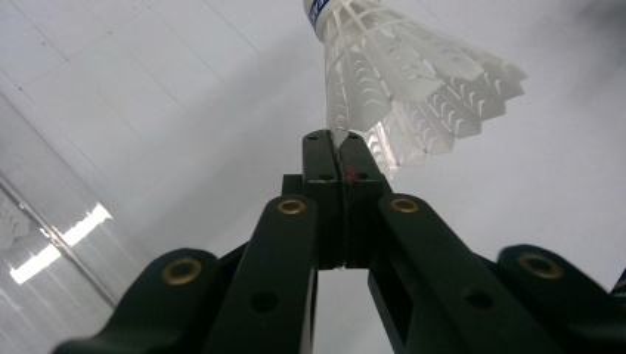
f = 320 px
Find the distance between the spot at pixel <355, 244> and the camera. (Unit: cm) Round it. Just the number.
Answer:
9
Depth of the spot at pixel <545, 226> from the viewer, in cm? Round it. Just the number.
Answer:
32
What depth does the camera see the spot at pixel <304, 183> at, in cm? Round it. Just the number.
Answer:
9
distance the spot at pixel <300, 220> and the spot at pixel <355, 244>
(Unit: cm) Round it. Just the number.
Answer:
2
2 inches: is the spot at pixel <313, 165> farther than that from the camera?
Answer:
yes
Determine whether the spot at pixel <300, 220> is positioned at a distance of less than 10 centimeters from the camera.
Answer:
yes
